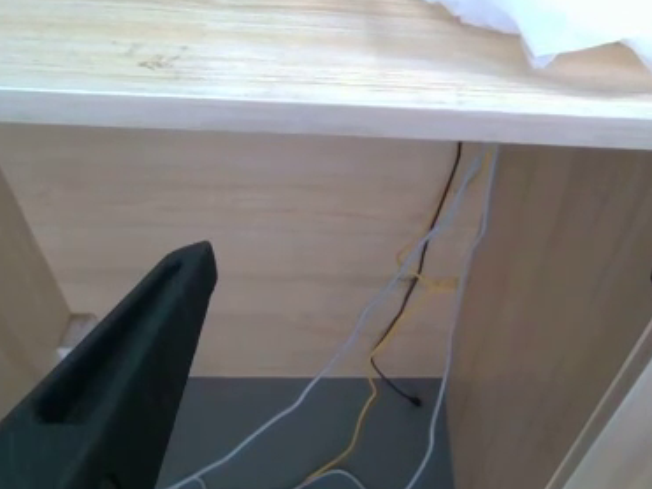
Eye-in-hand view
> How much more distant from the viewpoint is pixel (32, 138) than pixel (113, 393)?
Looks like 81.5 cm.
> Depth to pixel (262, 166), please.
The camera is 90.7 cm from pixel (262, 166).
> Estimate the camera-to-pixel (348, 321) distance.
That's 113.8 cm.
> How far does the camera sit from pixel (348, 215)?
Estimated at 96.0 cm.
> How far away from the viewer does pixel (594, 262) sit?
I'd say 51.5 cm.
